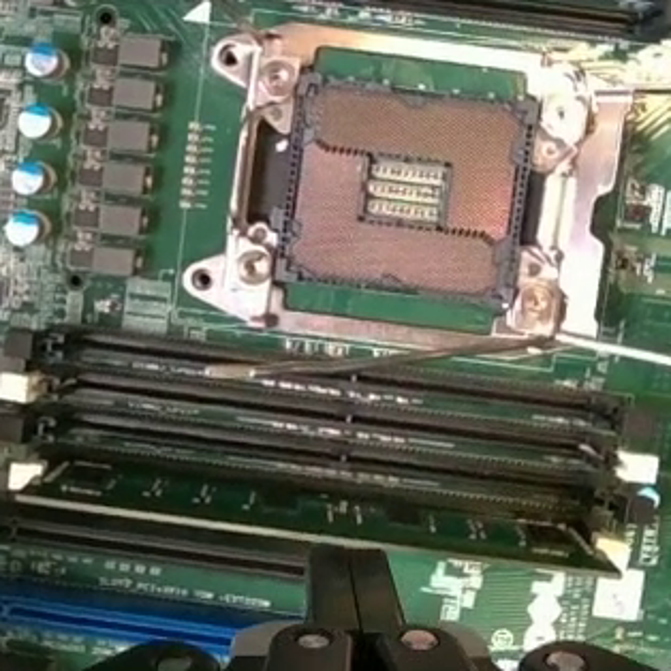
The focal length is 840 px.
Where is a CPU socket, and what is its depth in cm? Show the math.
Pixel: (375, 186)
Edges: (236, 170), (590, 214)
Apparent span = sqrt((590 - 236)^2 + (214 - 170)^2) = 357 px
Real span ≈ 8.6 cm
Depth = focal length * real span / apparent span = 840 * 8.6 / 357 = 20.2 cm
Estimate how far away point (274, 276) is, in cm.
21.1
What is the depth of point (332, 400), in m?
0.21
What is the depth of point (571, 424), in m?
0.21
